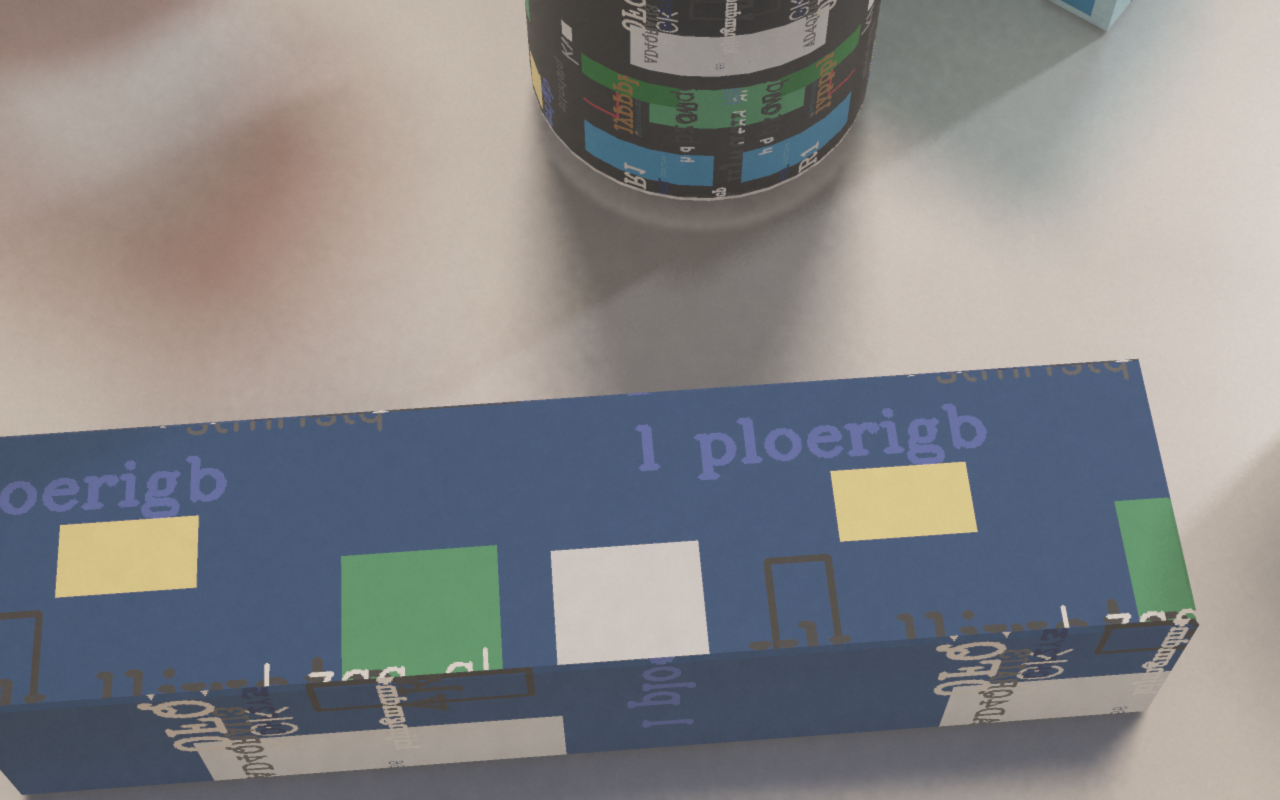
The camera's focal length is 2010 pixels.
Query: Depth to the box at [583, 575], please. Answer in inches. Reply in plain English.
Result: Relative to the camera, the box at [583, 575] sits at a depth of 11.9 in.
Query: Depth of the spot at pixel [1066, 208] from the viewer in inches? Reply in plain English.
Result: The spot at pixel [1066, 208] is at a depth of 15.0 in.
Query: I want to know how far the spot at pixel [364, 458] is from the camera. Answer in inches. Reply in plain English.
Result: The spot at pixel [364, 458] is at a depth of 12.3 in.
